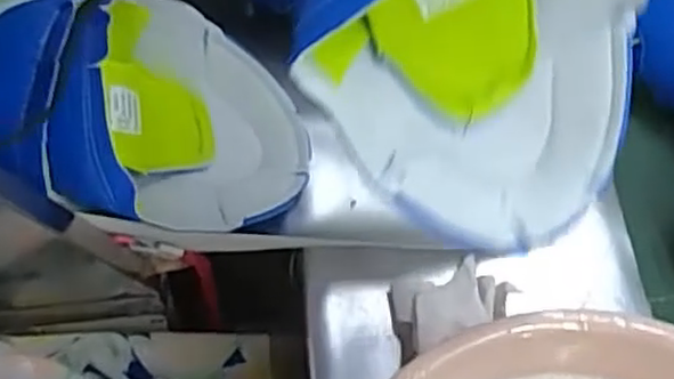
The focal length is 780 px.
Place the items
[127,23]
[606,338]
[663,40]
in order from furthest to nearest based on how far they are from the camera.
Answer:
[663,40]
[127,23]
[606,338]

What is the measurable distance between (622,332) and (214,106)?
0.32 m

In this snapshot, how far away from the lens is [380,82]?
36.3 cm

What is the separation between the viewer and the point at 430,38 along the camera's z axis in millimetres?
366

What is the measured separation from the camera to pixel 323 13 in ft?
1.05

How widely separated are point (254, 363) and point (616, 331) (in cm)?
27.5

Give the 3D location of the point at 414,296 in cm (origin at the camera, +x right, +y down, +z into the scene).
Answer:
(5.5, 7.6, 56.3)

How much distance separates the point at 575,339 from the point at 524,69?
164 millimetres

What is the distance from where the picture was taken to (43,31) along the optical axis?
1.625ft

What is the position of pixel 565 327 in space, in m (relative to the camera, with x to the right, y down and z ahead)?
(0.129, 0.077, 0.445)

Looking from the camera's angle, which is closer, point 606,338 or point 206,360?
point 606,338

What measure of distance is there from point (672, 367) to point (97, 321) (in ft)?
1.28

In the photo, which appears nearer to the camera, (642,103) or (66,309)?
(66,309)

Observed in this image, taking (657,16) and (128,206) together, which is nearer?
(128,206)

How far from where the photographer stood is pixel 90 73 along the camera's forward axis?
18.70 inches

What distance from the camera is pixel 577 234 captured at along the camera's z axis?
23.83 inches

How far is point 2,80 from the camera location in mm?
483

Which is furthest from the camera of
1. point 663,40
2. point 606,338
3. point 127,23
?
point 663,40

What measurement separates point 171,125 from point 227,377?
0.626 ft

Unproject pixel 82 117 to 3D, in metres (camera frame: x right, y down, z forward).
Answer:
(-0.154, -0.044, 0.473)

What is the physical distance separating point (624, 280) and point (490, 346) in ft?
0.69

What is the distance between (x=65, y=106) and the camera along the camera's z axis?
1.544 feet

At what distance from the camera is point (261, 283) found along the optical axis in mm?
675
